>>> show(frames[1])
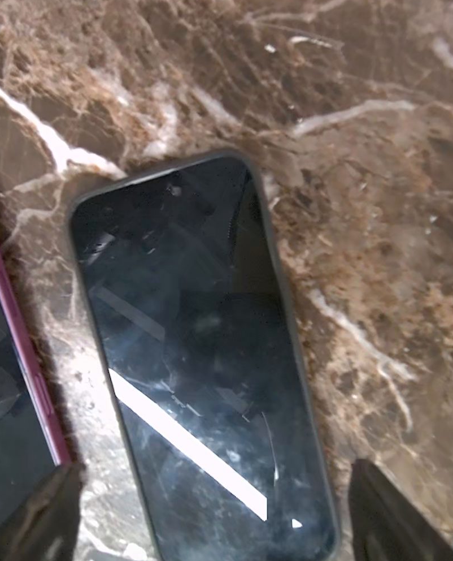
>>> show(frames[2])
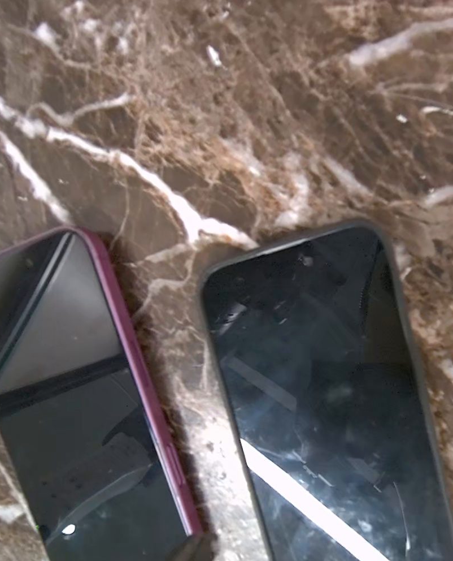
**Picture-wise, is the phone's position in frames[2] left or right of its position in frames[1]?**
Right.

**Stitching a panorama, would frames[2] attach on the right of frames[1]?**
No.

